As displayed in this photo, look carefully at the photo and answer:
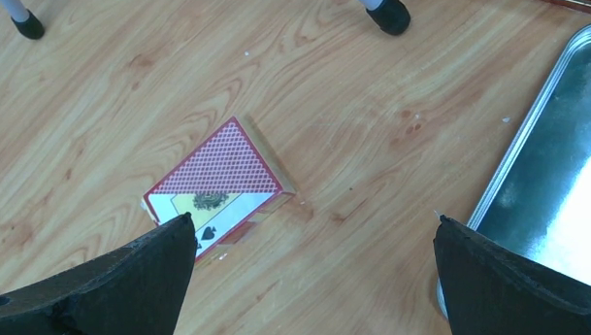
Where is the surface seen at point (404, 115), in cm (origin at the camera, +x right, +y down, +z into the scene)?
(6.8, -3.3, 26.1)

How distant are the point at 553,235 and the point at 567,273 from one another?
21 millimetres

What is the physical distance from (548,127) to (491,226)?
64 mm

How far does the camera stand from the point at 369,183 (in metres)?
0.263

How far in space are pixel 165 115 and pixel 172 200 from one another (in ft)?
0.253

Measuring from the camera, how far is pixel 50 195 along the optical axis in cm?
36.8

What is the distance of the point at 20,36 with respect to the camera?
41.3 centimetres

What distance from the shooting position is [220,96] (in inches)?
12.43

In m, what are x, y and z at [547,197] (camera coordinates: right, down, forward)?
(0.138, 0.016, 0.221)

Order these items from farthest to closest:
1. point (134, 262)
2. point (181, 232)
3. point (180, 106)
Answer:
point (180, 106) > point (181, 232) > point (134, 262)

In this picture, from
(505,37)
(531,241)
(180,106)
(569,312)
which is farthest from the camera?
(180,106)

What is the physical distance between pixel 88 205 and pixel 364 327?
0.242 metres

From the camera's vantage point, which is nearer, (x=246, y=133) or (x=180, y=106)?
(x=246, y=133)

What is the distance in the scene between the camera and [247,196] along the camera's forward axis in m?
0.271

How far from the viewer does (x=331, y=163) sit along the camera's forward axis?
0.275 m

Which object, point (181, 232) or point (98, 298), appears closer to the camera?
point (98, 298)

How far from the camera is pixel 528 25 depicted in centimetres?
24.0

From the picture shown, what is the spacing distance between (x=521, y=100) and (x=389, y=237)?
0.111 metres

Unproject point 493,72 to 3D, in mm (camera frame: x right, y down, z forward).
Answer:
(118, -57, 244)

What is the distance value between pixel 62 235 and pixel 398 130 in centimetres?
28.6

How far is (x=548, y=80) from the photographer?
224 mm

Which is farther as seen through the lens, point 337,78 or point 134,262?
point 337,78

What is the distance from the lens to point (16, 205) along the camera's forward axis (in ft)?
1.254
